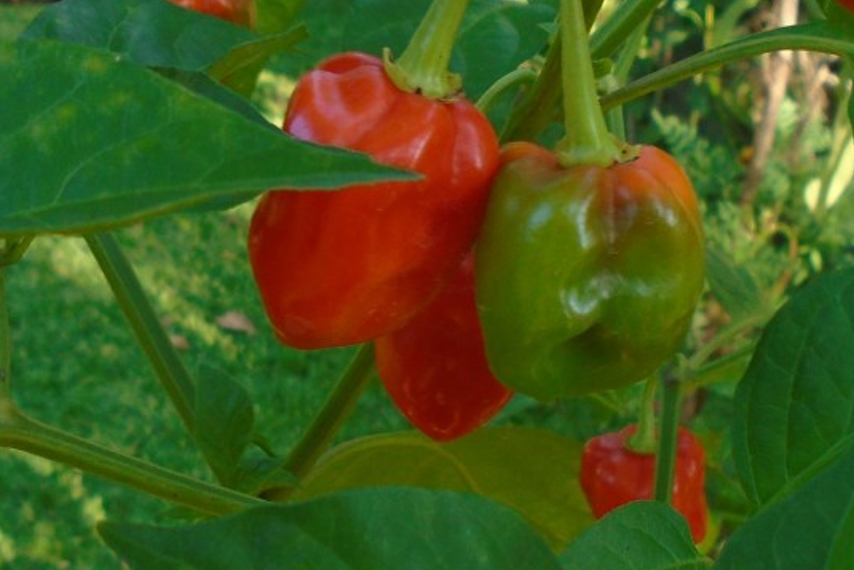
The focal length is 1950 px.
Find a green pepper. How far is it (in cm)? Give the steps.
Location: (586, 270)
Opposite edges: (537, 396), (642, 147)
Apparent span = √((642 - 537)² + (396 - 147)²) = 270 px
Actual span ≈ 4.3 cm
Depth = focal length × actual span / apparent span = 1950 × 4.3 / 270 = 31.1 cm
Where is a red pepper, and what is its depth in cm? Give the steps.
Location: (372, 222)
Opposite edges: (307, 345), (422, 96)
Apparent span = √((422 - 307)² + (345 - 96)²) = 274 px
Actual span ≈ 4.4 cm
Depth = focal length × actual span / apparent span = 1950 × 4.4 / 274 = 31.3 cm
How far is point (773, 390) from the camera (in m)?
0.301
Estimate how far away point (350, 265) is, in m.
0.307
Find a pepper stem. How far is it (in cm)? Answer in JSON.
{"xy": [578, 59], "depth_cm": 30.9}
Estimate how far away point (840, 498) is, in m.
0.236
